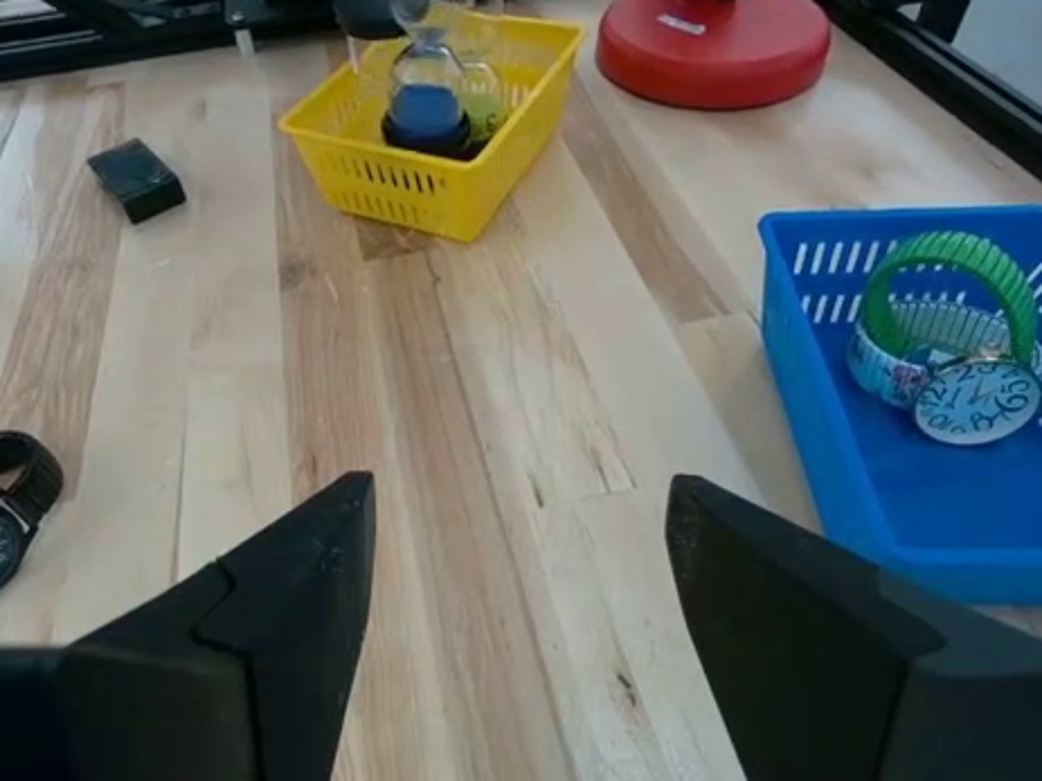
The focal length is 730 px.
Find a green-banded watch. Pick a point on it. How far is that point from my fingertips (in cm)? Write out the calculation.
Where the fingertips would meet: at (524, 507), depth ≈ 10.9 cm
Green-banded watch: at (944, 356), depth ≈ 27.6 cm
Forward = object depth − fingertip depth = 27.6 − 10.9 = 16.7 cm
Right of the fingertips ≈ 17.6 cm
Down from the fingertips ≈ -2.8 cm
Distance = √(forward² + right² + down²) = √(16.7² + 17.6² + (-2.8)²) = 24.4 cm
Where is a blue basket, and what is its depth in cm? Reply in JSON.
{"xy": [1025, 521], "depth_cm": 25.4}
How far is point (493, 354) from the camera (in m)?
0.328
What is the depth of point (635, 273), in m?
0.357
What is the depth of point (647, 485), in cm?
27.9
